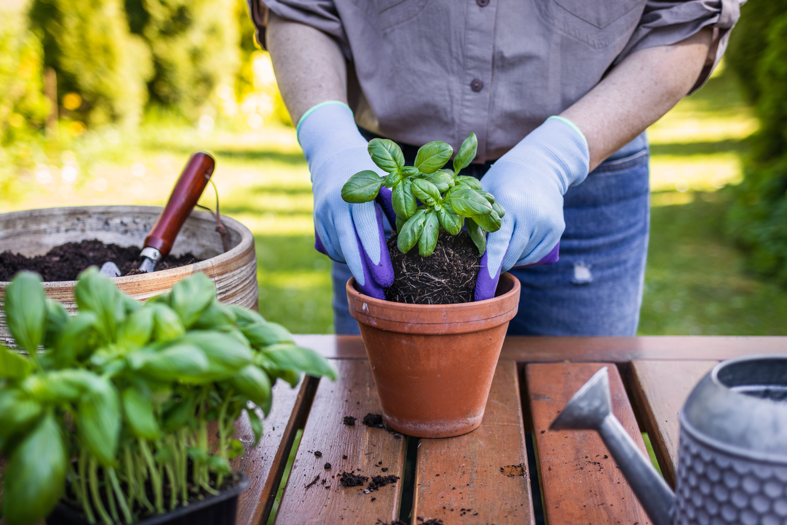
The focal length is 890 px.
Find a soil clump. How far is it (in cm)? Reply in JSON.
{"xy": [435, 272], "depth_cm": 76.3}
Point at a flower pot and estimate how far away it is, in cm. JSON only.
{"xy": [433, 358], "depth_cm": 73.3}
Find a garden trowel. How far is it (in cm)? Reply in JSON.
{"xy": [172, 214], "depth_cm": 86.2}
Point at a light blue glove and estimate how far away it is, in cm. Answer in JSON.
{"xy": [335, 213], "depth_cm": 82.2}
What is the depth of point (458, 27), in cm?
92.9
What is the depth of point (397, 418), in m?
0.771
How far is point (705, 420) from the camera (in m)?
0.538
